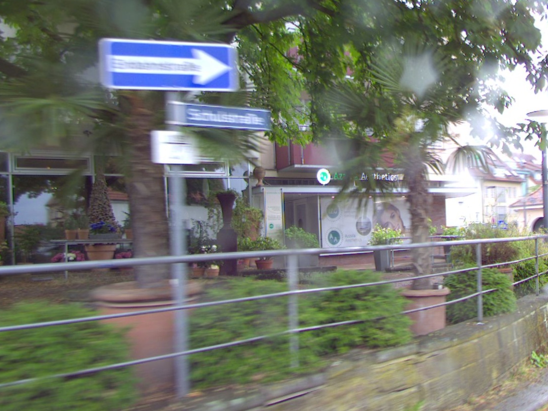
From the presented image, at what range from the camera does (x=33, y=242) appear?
13164mm

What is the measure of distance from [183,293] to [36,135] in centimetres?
141

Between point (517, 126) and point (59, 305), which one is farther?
point (59, 305)

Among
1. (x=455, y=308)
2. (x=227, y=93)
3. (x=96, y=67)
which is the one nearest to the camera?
(x=96, y=67)

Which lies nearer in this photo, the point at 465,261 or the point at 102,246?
the point at 465,261

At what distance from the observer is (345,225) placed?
55.7 feet

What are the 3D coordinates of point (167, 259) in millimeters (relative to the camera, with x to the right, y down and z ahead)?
(-1542, 785, 7590)

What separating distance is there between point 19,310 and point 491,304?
19.0 feet

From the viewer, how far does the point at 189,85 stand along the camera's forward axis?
11.1ft

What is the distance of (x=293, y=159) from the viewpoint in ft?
48.7

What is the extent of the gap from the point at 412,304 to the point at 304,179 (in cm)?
1250

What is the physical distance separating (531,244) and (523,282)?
0.70 metres

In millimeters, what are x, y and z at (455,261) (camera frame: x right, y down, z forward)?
(2521, 748, 6521)

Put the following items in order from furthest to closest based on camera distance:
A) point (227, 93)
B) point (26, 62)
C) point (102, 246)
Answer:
point (102, 246)
point (26, 62)
point (227, 93)

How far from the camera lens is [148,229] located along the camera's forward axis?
3742 mm

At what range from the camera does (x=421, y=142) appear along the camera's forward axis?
4.41 metres

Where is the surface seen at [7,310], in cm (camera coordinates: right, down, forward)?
(-335, 130, 684)

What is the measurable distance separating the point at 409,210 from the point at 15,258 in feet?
36.8

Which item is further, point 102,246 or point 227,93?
point 102,246

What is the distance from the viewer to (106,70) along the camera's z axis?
10.9 ft

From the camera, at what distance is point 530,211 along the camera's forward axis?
3809 cm

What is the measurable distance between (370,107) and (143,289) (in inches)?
114

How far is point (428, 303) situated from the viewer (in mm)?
4626
